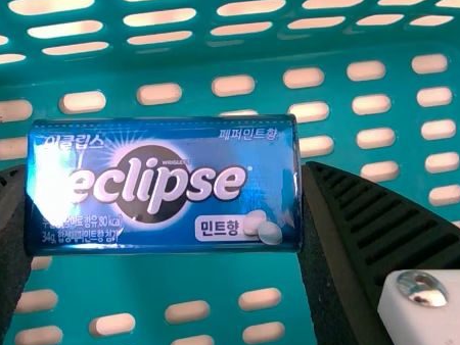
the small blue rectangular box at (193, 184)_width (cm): 4
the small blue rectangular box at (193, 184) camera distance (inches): 4
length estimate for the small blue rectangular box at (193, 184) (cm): 7
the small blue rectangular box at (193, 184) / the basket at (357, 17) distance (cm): 12
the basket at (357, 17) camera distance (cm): 17
